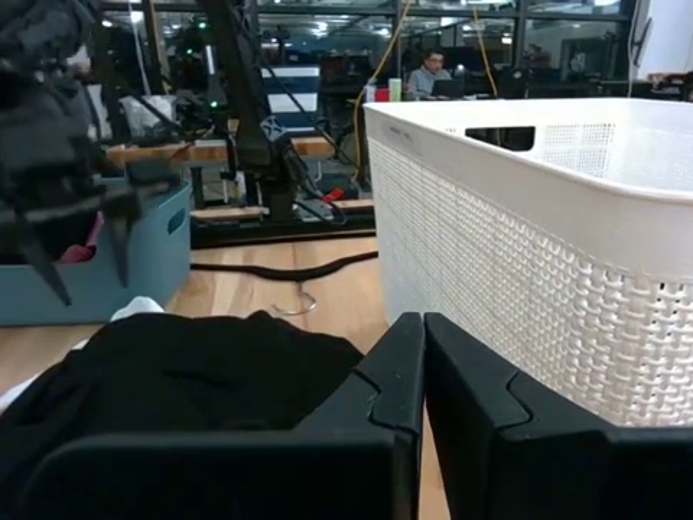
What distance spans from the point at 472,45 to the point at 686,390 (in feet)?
14.379

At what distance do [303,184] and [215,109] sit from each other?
4.070 feet

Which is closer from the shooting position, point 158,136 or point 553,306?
point 553,306

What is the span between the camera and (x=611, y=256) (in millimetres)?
139

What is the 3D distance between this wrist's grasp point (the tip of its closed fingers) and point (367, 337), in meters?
0.369

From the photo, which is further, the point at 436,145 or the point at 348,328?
the point at 348,328

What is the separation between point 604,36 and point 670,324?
4.520 m

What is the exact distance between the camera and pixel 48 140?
1.267 ft

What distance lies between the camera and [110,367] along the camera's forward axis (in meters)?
0.312

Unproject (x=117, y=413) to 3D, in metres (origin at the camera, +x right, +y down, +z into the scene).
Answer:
(-0.133, 0.090, 0.286)

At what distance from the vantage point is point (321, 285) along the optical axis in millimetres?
590

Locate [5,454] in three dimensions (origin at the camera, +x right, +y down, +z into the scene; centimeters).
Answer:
(-17.7, 10.1, 25.9)

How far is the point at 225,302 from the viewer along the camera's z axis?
0.554 meters

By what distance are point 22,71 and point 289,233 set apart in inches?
16.29

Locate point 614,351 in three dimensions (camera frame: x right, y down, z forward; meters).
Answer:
(0.090, 0.031, 0.150)

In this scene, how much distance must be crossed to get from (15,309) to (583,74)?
14.577 ft

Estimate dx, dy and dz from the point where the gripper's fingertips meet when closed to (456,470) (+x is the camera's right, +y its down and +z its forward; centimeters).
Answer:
(-0.2, 1.6, -3.2)

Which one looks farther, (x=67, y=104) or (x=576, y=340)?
(x=67, y=104)

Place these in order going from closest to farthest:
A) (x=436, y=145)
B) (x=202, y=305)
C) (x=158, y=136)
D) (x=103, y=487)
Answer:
(x=103, y=487), (x=436, y=145), (x=202, y=305), (x=158, y=136)

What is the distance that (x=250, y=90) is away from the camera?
2.177 feet

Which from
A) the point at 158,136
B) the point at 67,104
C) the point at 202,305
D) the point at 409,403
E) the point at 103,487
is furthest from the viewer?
the point at 158,136

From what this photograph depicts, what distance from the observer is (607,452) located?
3.3 cm

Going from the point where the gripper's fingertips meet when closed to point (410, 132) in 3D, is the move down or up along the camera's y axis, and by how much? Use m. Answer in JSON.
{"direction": "up", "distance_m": 0.097}

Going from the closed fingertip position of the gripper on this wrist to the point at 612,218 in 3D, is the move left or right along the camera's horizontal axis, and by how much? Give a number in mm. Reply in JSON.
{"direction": "right", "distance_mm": 60}

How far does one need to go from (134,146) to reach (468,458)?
1.887m

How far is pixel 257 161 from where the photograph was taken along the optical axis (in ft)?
2.340

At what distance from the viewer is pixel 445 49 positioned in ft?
13.067
